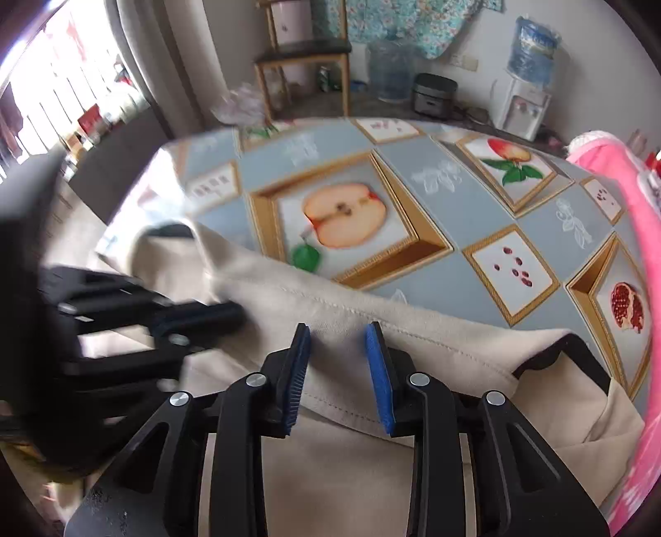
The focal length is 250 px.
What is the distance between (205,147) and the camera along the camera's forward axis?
0.263 meters

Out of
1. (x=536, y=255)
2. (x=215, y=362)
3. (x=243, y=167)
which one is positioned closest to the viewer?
(x=215, y=362)

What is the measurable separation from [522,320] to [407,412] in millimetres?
121

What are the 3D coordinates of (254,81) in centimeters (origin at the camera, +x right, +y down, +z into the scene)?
(-47.6, -108.8, 109.8)

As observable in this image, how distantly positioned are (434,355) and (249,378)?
7.7cm

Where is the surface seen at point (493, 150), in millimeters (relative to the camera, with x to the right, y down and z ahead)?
(168, -130, 213)

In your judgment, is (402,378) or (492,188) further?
(492,188)

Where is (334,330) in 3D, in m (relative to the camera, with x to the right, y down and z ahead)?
(-0.002, 0.027, 0.116)

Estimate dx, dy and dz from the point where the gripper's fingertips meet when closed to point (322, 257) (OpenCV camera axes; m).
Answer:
(-0.011, -0.046, 0.041)

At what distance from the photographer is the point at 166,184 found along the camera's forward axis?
236mm

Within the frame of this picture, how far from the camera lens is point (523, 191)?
18.3 cm

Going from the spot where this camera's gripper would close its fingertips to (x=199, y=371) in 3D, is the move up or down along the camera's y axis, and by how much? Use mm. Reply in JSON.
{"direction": "down", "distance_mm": 23}

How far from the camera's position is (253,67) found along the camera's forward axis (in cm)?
104.7

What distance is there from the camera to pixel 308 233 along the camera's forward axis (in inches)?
7.14

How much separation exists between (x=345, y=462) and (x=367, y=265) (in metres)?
0.119

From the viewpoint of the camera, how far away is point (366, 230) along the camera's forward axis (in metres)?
0.179

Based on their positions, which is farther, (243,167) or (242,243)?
(243,167)

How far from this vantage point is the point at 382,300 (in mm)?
124

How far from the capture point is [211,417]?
0.061 metres

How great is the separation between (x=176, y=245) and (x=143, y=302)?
0.259 feet

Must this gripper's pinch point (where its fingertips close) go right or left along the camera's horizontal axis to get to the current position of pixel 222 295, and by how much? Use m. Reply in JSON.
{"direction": "left", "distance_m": 0.064}

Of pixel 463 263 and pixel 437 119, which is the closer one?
pixel 463 263

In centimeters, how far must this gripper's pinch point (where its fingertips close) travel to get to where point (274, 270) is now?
5.1

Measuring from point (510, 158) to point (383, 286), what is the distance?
0.680 feet

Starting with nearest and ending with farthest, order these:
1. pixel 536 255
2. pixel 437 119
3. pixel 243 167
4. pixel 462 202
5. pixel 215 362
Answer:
pixel 215 362 → pixel 536 255 → pixel 462 202 → pixel 243 167 → pixel 437 119

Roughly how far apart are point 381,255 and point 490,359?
0.319 ft

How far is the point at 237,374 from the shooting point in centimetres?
12.0
